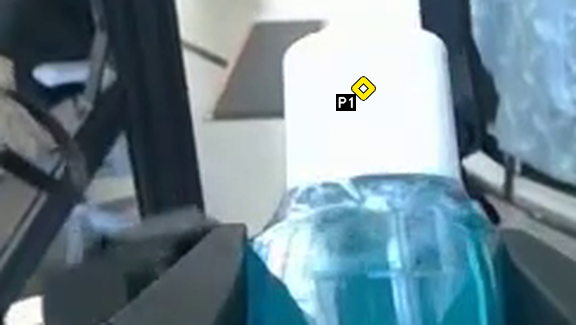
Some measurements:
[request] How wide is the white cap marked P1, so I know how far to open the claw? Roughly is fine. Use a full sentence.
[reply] Side to side, the width of the white cap marked P1 is about 2 centimeters.
